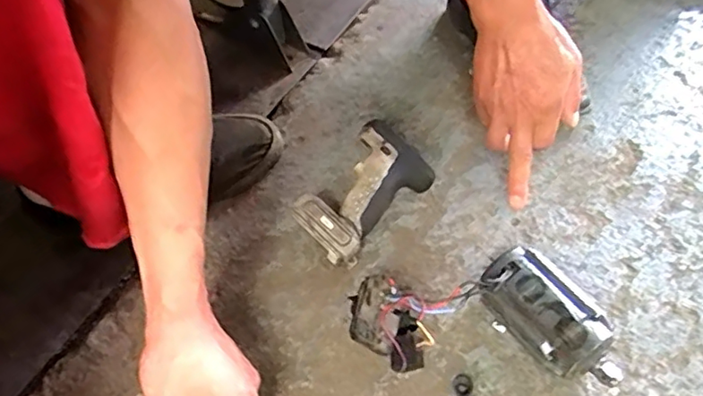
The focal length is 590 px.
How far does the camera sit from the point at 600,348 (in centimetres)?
48.2

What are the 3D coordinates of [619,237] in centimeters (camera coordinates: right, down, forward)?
(27.8, 4.1, 60.3)

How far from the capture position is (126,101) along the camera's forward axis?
40.2 cm

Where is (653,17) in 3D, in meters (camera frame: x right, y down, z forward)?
(0.419, -0.251, 0.802)

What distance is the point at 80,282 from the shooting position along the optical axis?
614 mm

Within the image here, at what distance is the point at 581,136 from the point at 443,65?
0.668 feet

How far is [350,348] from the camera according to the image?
54.6 cm

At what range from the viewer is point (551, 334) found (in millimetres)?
492

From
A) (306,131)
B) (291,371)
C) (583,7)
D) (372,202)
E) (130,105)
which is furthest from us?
(583,7)

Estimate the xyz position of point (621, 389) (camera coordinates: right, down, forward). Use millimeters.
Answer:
(237, 168, 509)

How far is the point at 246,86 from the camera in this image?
792 millimetres

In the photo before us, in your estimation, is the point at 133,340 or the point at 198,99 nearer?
the point at 198,99

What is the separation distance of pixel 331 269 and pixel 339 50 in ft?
1.159

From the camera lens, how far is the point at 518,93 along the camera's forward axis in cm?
51.6

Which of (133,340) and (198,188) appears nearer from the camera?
(198,188)

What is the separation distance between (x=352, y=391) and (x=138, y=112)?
300mm

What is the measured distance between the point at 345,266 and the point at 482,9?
0.279m

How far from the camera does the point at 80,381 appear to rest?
552 mm

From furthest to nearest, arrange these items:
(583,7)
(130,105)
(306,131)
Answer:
(583,7) > (306,131) > (130,105)

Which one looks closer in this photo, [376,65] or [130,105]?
[130,105]

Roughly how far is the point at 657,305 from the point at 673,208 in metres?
0.126

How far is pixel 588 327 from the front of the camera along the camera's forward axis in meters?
0.487

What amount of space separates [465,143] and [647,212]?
0.214 metres
